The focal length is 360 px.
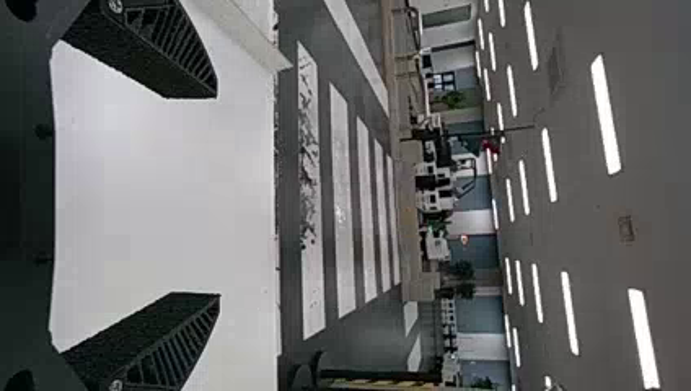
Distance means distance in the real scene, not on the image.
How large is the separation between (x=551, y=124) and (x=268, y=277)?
20.624ft

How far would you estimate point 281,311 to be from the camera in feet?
7.145

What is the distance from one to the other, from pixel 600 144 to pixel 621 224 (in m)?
0.984

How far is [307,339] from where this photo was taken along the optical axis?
8.215 feet

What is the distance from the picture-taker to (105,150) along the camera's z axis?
0.357 meters

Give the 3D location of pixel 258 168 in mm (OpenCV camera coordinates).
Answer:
(-167, -46, 636)

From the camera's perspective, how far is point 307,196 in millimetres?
2728

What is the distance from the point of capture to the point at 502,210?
12.219 meters

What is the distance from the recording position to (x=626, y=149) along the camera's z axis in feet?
11.119

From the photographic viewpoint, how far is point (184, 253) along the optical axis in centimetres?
44.7

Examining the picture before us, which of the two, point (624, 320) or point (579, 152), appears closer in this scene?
point (624, 320)

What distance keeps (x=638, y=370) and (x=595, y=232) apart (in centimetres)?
153.2

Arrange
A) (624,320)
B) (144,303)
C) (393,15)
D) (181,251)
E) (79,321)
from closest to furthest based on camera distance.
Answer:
(79,321), (144,303), (181,251), (624,320), (393,15)

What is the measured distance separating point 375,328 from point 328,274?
1.779 m

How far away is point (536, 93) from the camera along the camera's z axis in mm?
6514

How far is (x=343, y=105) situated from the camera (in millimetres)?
3865

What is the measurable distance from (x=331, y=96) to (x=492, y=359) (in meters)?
13.597

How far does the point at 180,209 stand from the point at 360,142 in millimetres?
4087

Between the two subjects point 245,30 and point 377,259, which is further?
point 377,259

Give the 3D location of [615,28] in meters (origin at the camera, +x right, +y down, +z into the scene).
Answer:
(2.591, -1.626, 3.442)

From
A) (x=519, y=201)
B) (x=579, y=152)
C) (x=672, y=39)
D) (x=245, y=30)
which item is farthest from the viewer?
(x=519, y=201)

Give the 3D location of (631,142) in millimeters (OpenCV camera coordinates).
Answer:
(2629, -482, 3288)

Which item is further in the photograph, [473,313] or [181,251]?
[473,313]
